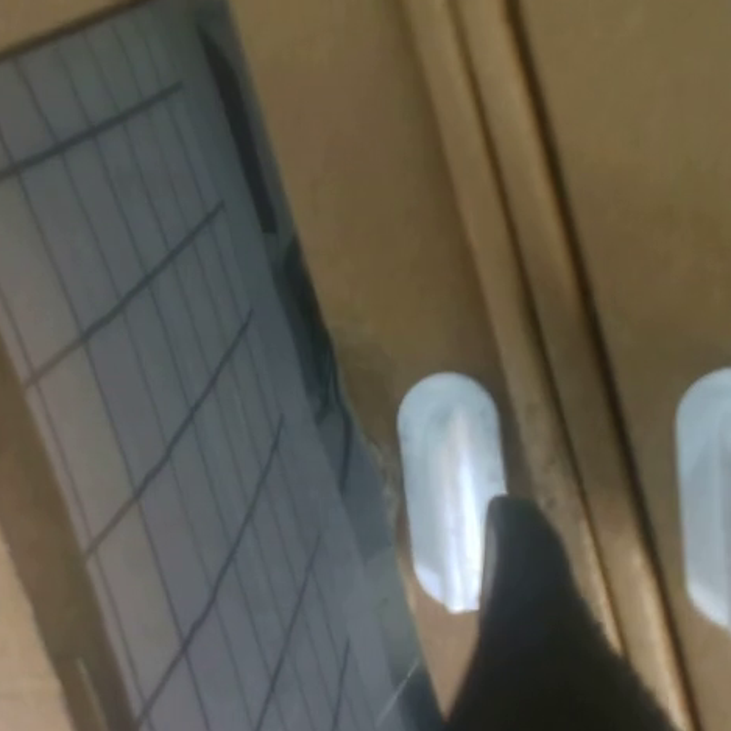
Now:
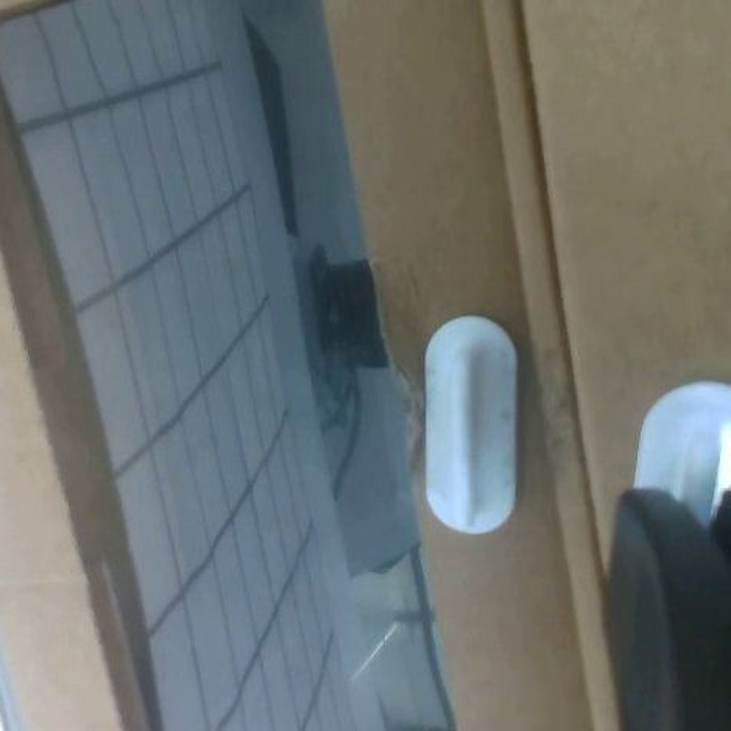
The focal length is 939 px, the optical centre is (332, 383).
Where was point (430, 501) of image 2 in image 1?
[419, 576]
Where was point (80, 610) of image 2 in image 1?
[56, 716]
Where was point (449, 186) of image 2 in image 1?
[404, 237]
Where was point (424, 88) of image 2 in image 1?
[366, 133]
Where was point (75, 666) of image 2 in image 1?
out of view
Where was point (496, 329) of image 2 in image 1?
[471, 384]
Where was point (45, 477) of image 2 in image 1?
[4, 578]
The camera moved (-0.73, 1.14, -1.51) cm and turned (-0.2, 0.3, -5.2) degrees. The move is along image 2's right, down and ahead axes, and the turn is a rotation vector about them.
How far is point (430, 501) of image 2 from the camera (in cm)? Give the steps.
In image 1: (419, 576)
Lens distortion: small
Corrected for the turn = (419, 576) rotated by (0.2, -0.3, 5.2) degrees = (396, 579)
Disparity in y = 579 − 501 = 78 px
Pixels from centre = 579 − 383 = 196 px
Depth = (focal length × move down − pixels from centre × move ahead) ÷ disparity = (939 × 1.14 − 196 × (-1.51)) ÷ 78 = (1070.46 − (-295.96)) ÷ 78 = 1366.42 ÷ 78 = 17.5 cm
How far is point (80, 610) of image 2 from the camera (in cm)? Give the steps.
In image 1: (56, 716)
Lens distortion: small
Corrected for the turn = (56, 716) rotated by (0.2, -0.3, 5.2) degrees = (22, 686)
Disparity in y = 686 − 610 = 76 px
Pixels from centre = 686 − 383 = 303 px
Depth = (focal length × move down − pixels from centre × move ahead) ÷ disparity = (939 × 1.14 − 303 × (-1.51)) ÷ 76 = (1070.46 − (-457.53)) ÷ 76 = 1527.99 ÷ 76 = 20.1 cm
